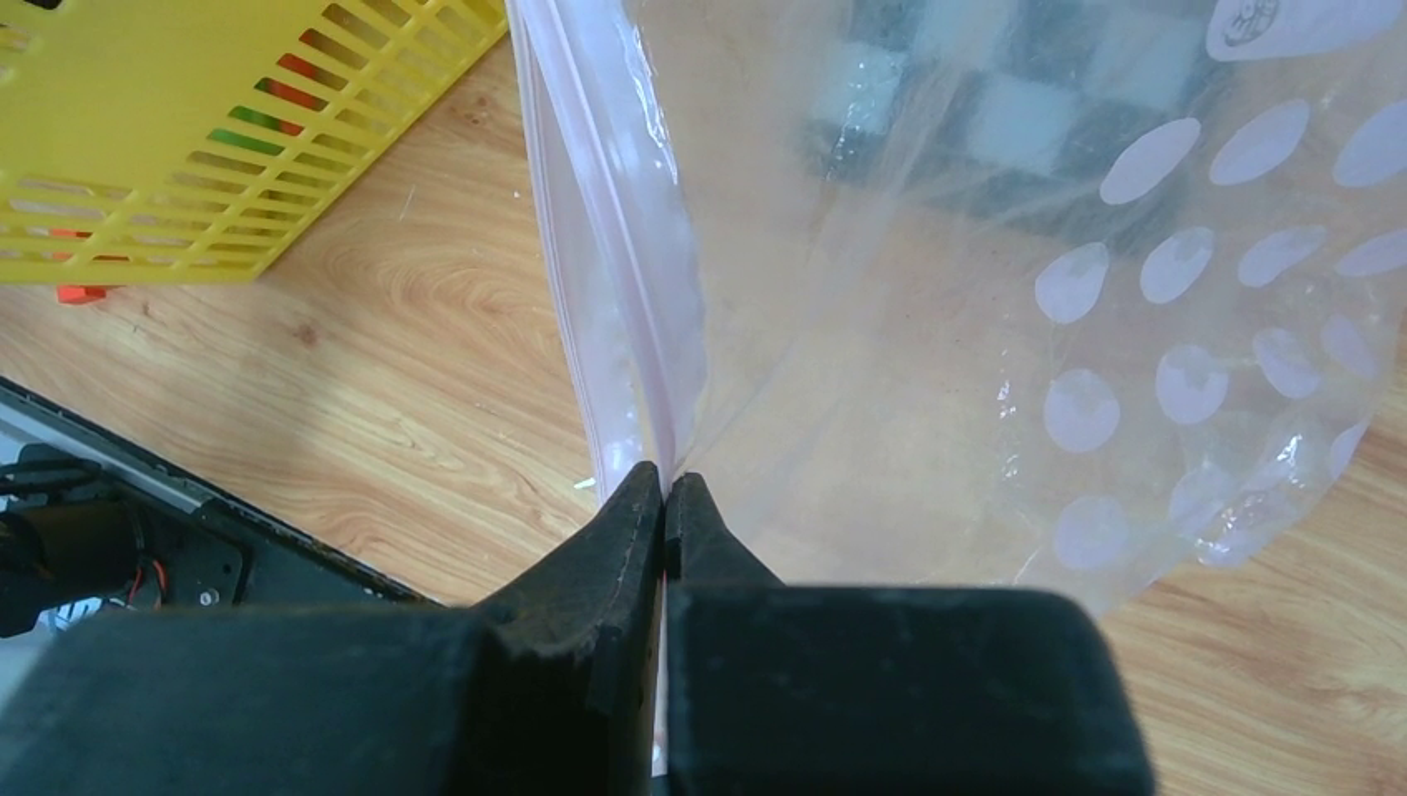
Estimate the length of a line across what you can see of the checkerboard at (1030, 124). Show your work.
Actual size ≈ 14.7 cm
Endpoints: (810, 124), (1163, 124)
Size in pixels = 1163 - 810 = 353 px
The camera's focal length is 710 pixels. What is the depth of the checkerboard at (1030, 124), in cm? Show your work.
Distance = focal length · actual size / size in pixels = 710 · 14.7 / 353 = 29.6 cm
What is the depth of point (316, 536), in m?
0.433
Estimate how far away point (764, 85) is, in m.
0.359
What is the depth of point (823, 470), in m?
0.355
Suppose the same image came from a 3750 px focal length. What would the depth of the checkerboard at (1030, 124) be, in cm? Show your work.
Distance = focal length · actual size / size in pixels = 3750 · 14.7 / 353 = 156.2 cm
